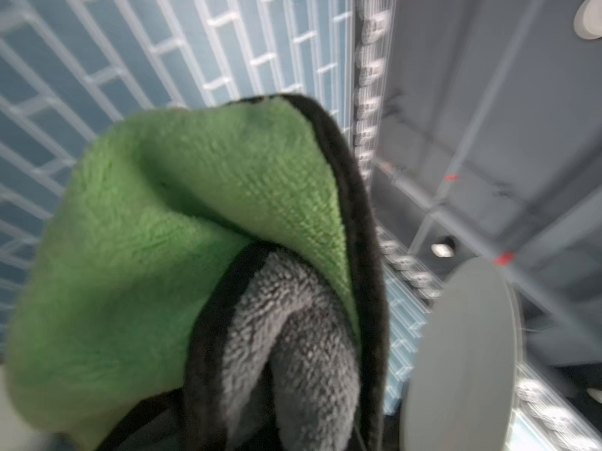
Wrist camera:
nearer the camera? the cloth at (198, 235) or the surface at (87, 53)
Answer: cloth at (198, 235)
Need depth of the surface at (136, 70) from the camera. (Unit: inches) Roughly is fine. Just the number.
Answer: 15
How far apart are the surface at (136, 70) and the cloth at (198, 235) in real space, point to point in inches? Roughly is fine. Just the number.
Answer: 16
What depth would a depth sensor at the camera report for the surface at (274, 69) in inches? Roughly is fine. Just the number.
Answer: 19
